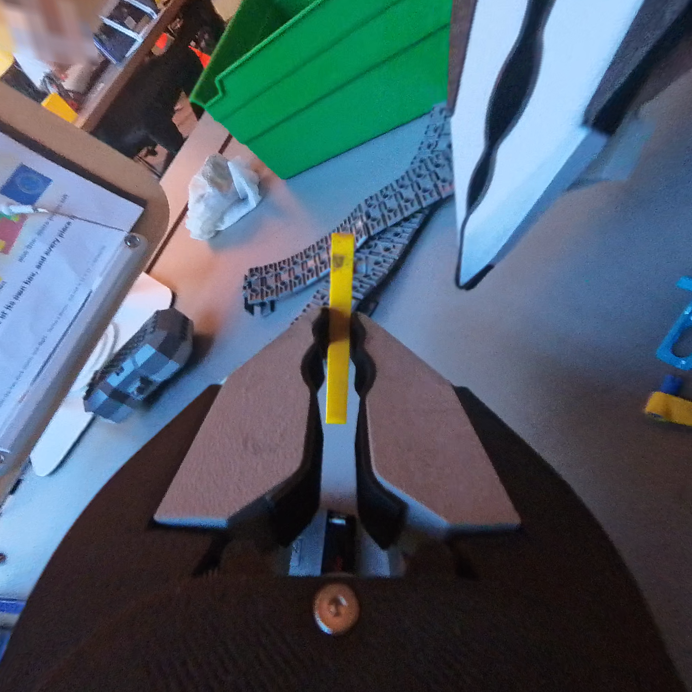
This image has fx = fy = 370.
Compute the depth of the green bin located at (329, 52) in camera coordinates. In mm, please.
258 mm

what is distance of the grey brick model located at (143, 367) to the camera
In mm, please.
283 mm

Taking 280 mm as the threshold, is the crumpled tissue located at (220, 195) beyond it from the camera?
yes

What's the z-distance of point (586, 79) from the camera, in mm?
102 mm

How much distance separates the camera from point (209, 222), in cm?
39.3 cm

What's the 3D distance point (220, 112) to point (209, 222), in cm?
11.2 cm

